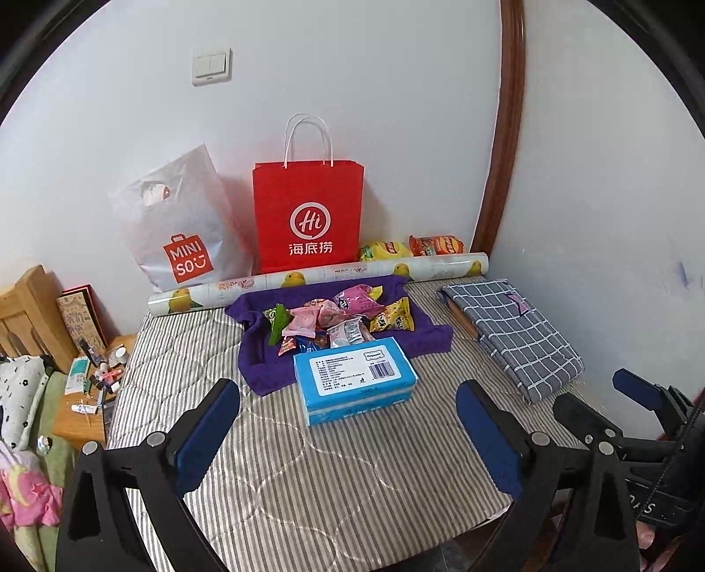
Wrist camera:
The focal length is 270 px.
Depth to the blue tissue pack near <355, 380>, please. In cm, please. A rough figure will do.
About 34 cm.
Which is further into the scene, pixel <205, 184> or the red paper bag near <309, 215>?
The more distant is the red paper bag near <309, 215>.
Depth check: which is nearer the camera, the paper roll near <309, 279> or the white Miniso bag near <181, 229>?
The nearer one is the white Miniso bag.
